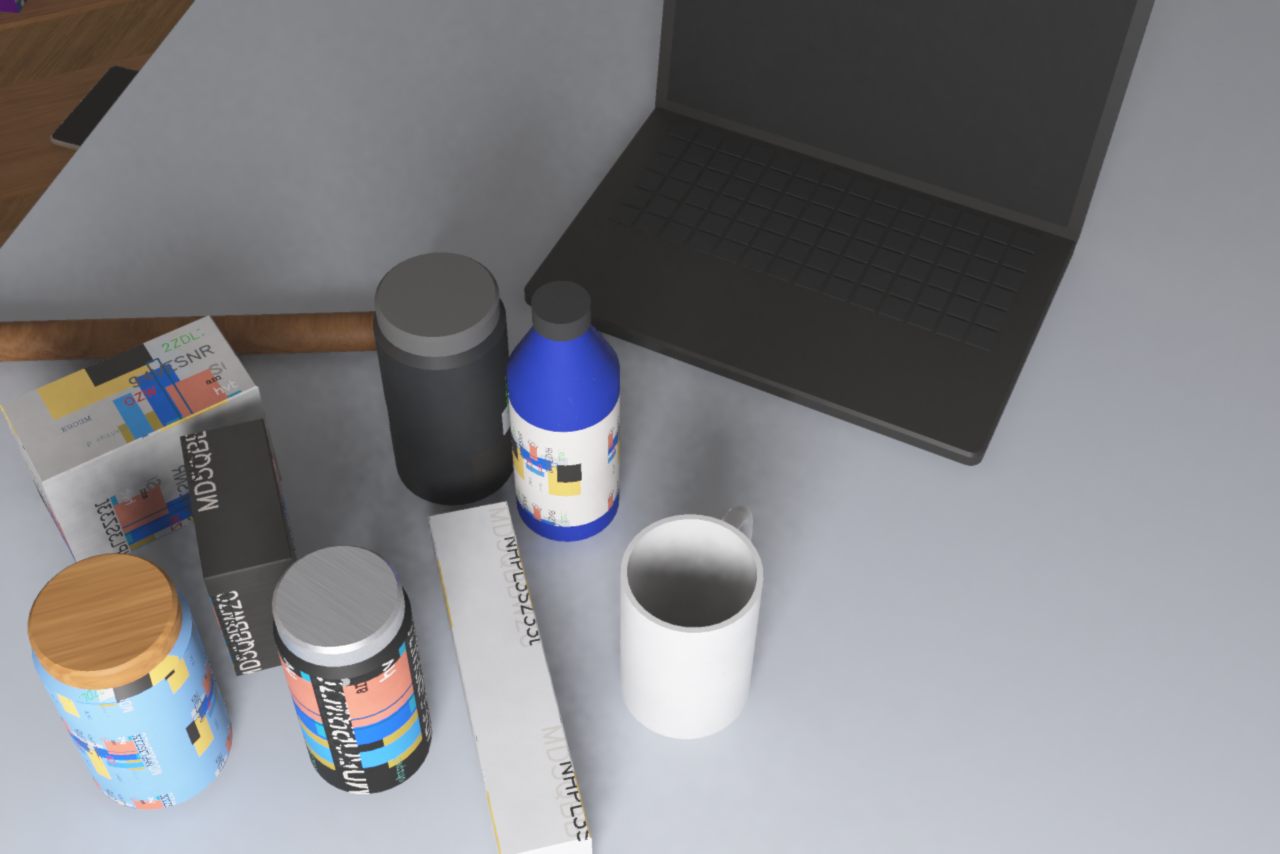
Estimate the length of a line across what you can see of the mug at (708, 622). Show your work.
True size ≈ 6.7 cm
Endpoints: (620, 622), (757, 622)
Size in the image = 757 - 620 = 137 px
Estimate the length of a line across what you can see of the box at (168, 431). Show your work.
True size ≈ 12.4 cm
Endpoints: (38, 490), (258, 391)
Size in the image = sqrt((258 - 38)^2 + (490 - 391)^2) = 241 px
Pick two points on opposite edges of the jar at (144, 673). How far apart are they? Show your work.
True size ≈ 7.0 cm
Endpoints: (60, 716), (202, 645)
Size in the image = sqrt((202 - 60)^2 + (716 - 645)^2) = 159 px
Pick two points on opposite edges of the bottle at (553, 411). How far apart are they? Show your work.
True size ≈ 5.8 cm
Endpoints: (509, 411), (619, 411)
Size in the image = 619 - 509 = 110 px
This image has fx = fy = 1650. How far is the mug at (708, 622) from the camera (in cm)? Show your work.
Distance from the camera = focal length * true size / size in the image = 1650 * 6.7 / 137 = 80.7 cm
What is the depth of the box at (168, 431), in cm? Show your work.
Distance from the camera = focal length * true size / size in the image = 1650 * 12.4 / 241 = 84.9 cm
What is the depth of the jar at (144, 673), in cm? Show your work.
Distance from the camera = focal length * true size / size in the image = 1650 * 7.0 / 159 = 72.6 cm
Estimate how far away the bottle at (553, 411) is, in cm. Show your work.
Distance from the camera = focal length * true size / size in the image = 1650 * 5.8 / 110 = 87.0 cm
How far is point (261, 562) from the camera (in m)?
0.815
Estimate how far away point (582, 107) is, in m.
1.178
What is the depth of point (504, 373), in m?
0.893
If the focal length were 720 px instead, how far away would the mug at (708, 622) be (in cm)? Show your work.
Distance from the camera = focal length * true size / size in the image = 720 * 6.7 / 137 = 35.2 cm
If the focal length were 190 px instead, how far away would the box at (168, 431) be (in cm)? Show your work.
Distance from the camera = focal length * true size / size in the image = 190 * 12.4 / 241 = 9.8 cm
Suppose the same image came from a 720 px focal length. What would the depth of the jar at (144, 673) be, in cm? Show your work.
Distance from the camera = focal length * true size / size in the image = 720 * 7.0 / 159 = 31.7 cm
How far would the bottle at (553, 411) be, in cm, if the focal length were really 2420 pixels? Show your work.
Distance from the camera = focal length * true size / size in the image = 2420 * 5.8 / 110 = 127.6 cm
